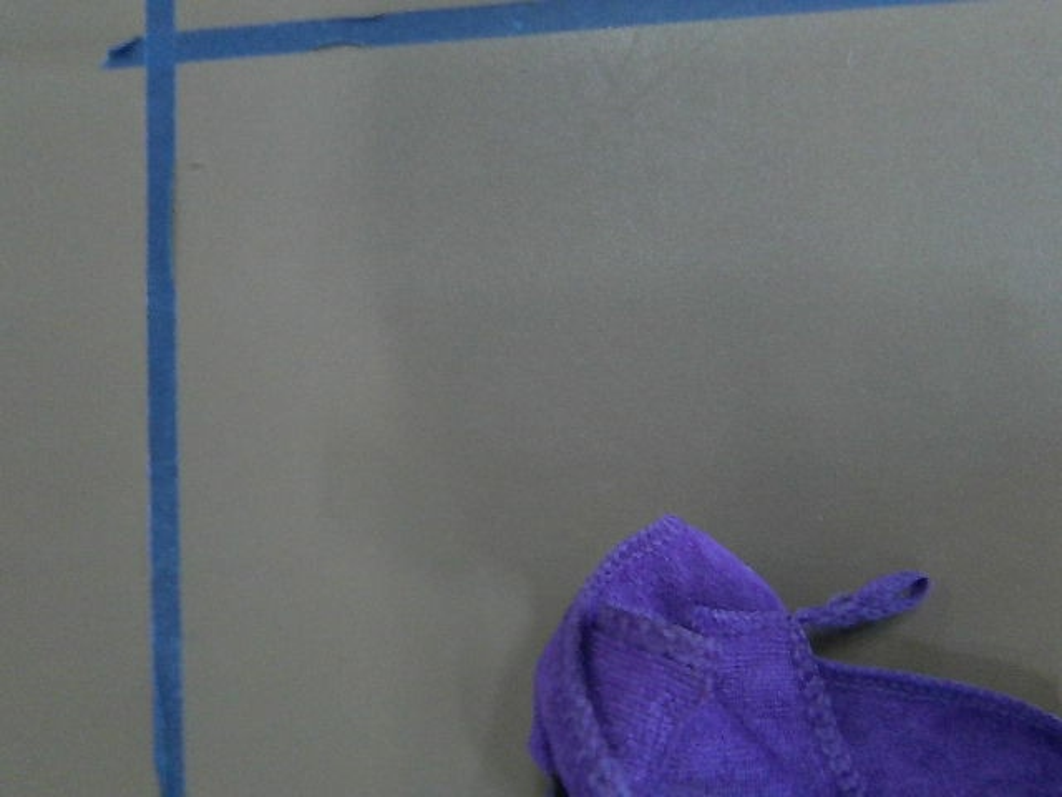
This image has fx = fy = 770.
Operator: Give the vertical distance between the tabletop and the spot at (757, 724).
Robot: 3.2 centimeters.
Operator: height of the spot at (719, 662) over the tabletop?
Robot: 3.2 centimeters.
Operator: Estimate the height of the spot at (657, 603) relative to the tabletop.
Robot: 1.9 centimeters.
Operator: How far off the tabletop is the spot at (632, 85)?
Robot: 0.0 centimeters.
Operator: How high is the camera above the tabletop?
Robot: 22.7 centimeters.
